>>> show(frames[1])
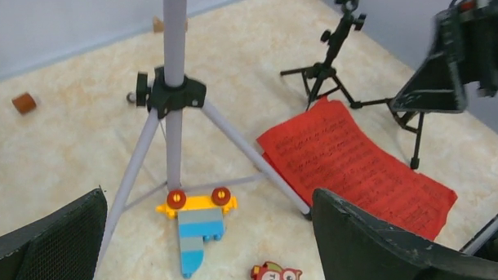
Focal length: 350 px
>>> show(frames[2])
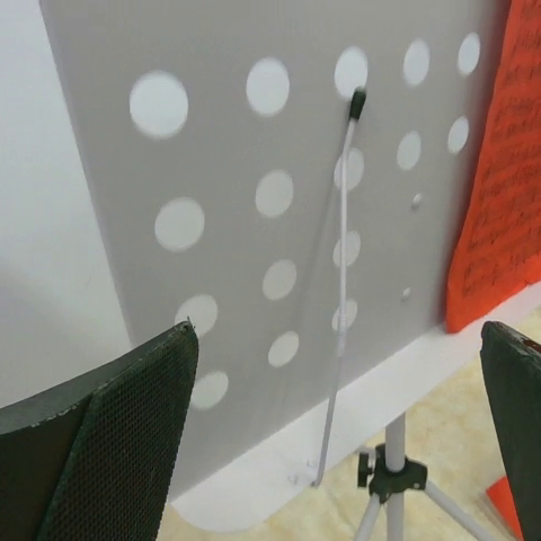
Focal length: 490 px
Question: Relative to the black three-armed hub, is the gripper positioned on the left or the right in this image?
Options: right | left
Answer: left

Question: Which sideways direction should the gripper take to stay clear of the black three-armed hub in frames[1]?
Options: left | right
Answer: right

